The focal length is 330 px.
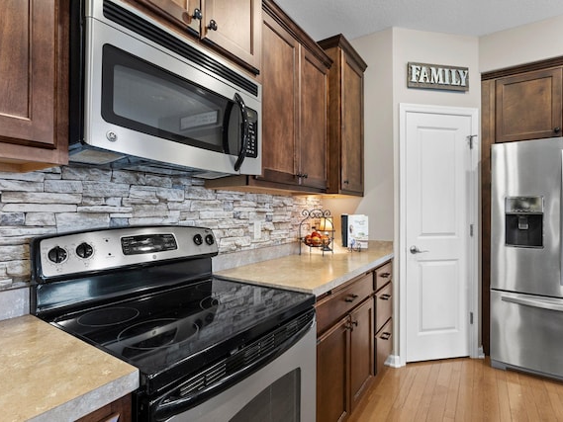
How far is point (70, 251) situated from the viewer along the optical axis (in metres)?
1.08

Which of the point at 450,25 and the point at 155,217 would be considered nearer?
the point at 155,217

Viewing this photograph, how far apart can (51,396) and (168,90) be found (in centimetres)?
90

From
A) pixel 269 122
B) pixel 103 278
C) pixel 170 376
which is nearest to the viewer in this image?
pixel 170 376

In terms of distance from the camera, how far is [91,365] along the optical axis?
705mm

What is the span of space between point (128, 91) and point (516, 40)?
125 inches

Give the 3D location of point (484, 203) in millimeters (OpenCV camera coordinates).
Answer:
(1741, -68, 2886)

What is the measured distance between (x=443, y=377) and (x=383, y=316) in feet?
2.18

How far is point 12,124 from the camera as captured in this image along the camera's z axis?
2.51 feet

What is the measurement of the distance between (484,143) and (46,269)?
3.20 metres

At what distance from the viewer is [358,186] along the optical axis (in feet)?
9.04

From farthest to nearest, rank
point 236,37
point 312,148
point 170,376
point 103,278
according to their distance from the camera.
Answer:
point 312,148 > point 236,37 > point 103,278 > point 170,376

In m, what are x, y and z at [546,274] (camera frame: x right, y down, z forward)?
(1.91, 0.46, 2.43)

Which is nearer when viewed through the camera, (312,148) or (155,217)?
(155,217)

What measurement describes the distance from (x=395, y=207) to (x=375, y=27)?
150 cm

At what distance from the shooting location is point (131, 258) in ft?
4.09

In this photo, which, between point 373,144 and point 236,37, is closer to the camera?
point 236,37

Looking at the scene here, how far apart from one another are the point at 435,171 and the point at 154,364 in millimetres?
2669

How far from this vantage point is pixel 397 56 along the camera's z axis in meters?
2.78

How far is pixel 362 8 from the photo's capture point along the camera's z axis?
247cm

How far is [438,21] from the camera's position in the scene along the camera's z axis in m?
2.66

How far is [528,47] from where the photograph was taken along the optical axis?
2.73m

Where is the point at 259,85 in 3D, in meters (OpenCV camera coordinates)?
(-0.10, -0.60, 1.56)
